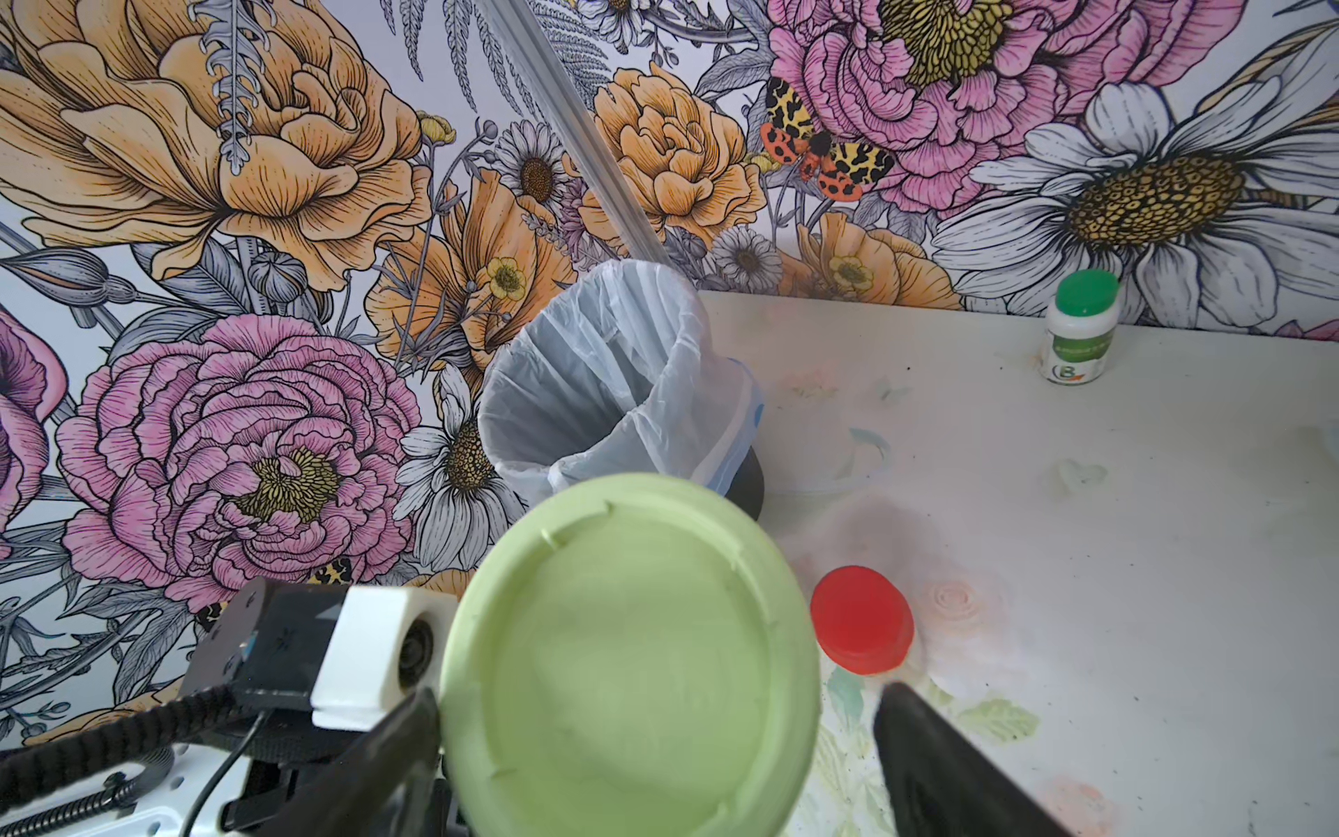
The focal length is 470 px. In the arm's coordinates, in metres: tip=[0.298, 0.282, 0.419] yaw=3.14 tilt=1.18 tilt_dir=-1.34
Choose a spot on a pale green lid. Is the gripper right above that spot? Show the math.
Pale green lid: at (631, 652)
Going straight down, the gripper lands at: (660, 705)
Error right in the image ~ -0.002 m
Error up in the image ~ 0.008 m
Image right, in the arm's axes = (cos(yaw), sin(yaw)) = (cos(3.14), sin(3.14)) = (-1.000, 0.002)
Image up, in the arm's axes = (-sin(yaw), cos(yaw)) = (-0.002, -1.000)
Move = error right * image right + error up * image up = -0.002 * (-1.000, 0.002) + 0.008 * (-0.002, -1.000) = (0.002, -0.008) m
Goal = tip + move = (0.298, 0.282) + (0.002, -0.008) = (0.300, 0.274) m
Distance to move = sqrt(0.002**2 + (-0.008)**2) = 0.008 m
Lined up (within 0.02 m)? 0.008 < 0.02, so yes
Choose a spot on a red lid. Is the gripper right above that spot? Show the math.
Red lid: at (862, 620)
Going straight down, the gripper lands at: (660, 705)
Error right in the image ~ 0.013 m
Error up in the image ~ 0.092 m
Image right, in the arm's axes = (cos(yaw), sin(yaw)) = (cos(3.14), sin(3.14)) = (-1.000, 0.002)
Image up, in the arm's axes = (-sin(yaw), cos(yaw)) = (-0.002, -1.000)
Move = error right * image right + error up * image up = 0.013 * (-1.000, 0.002) + 0.092 * (-0.002, -1.000) = (-0.013, -0.092) m
Goal = tip + move = (0.298, 0.282) + (-0.013, -0.092) = (0.285, 0.190) m
Distance to move = sqrt((-0.013)**2 + (-0.092)**2) = 0.093 m
Lined up (within 0.02 m)? 0.093 >= 0.02, so no
